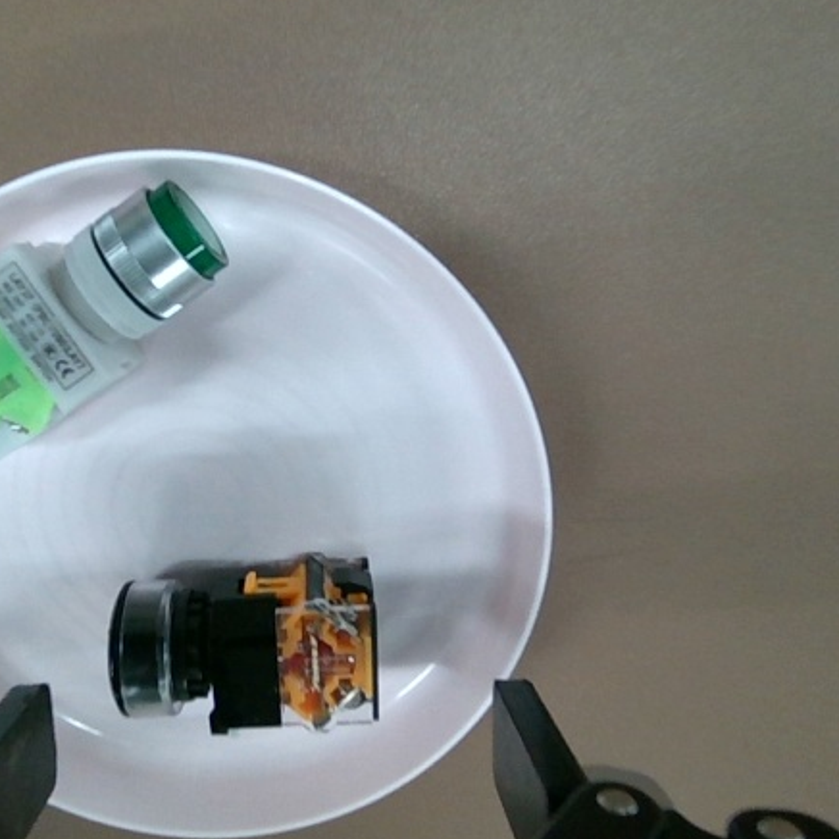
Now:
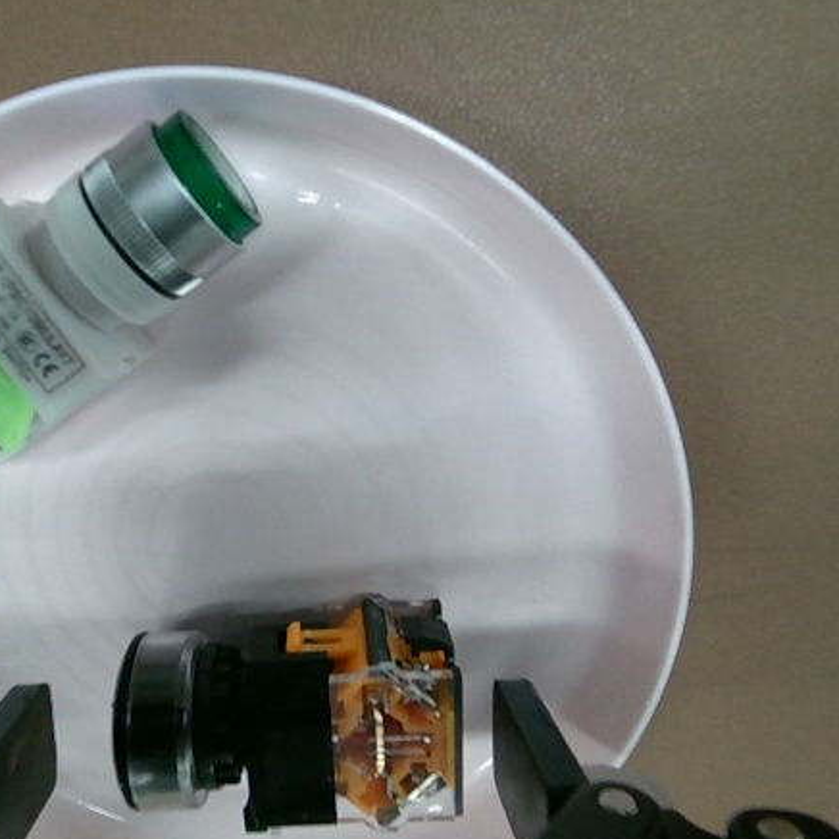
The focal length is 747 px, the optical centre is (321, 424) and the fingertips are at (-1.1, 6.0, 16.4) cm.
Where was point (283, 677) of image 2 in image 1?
[240, 613]
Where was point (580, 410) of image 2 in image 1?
[472, 409]
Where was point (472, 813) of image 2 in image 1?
[386, 718]
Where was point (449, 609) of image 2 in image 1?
[374, 564]
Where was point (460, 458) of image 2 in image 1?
[382, 444]
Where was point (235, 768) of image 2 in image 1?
[204, 684]
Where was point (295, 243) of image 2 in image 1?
[254, 277]
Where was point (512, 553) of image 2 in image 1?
[423, 518]
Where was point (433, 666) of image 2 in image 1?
[357, 603]
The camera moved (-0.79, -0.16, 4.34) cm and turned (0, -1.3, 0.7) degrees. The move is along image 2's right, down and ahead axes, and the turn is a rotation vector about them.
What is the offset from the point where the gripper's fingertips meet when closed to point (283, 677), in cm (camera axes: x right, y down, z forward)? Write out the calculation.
Same point in image 1: (240, 613)
Lens distortion: small
Corrected for the turn = (240, 613) rotated by (0, 1.3, -0.7) degrees = (259, 613)
Shift in y = 613 − 677 = -64 px
Pixels from centre = 613 − 424 = 189 px
Depth = (focal length × move down − pixels from centre × move ahead) ÷ shift = (747 × (-0.16) − 189 × 4.34) ÷ (-64) = (-119.52 − 820.26) ÷ (-64) = -939.78 ÷ (-64) = 14.7 cm
Right of the camera = (x − centre x) × depth ÷ focal length = (283 − 321) × 14.7 ÷ 747 = -0.7 cm
Down from the camera = (y − centre y) × depth ÷ focal length = (677 − 424) × 14.7 ÷ 747 = 5.0 cm
From the fingertips = (right, down, depth) − fingertips = (-0.7, 5.0, 14.7) − (-1.1, 6.0, 16.4) = (0.4, -1.0, -1.7) cm
Between the fingers? maybe
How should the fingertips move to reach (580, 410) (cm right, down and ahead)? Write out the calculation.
Same point in image 1: (472, 409)
Lens distortion: small
Corrected for the turn = (472, 409) rotated by (0, 1.3, -0.7) degrees = (490, 407)
Shift in x = 490 − 580 = -90 px
Pixels from centre = 490 − 321 = 169 px
Depth = (focal length × move right − pixels from centre × move ahead) ÷ shift = (747 × (-0.79) − 169 × 4.34) ÷ (-90) = (-590.13 − 733.46) ÷ (-90) = -1323.59 ÷ (-90) = 14.7 cm
Right of the camera = (x − centre x) × depth ÷ focal length = (580 − 321) × 14.7 ÷ 747 = 5.1 cm
Down from the camera = (y − centre y) × depth ÷ focal length = (410 − 424) × 14.7 ÷ 747 = -0.3 cm
From the fingertips = (right, down, depth) − fingertips = (5.1, -0.3, 14.7) − (-1.1, 6.0, 16.4) = (6.2, -6.3, -1.7) cm
Between the fingers? no
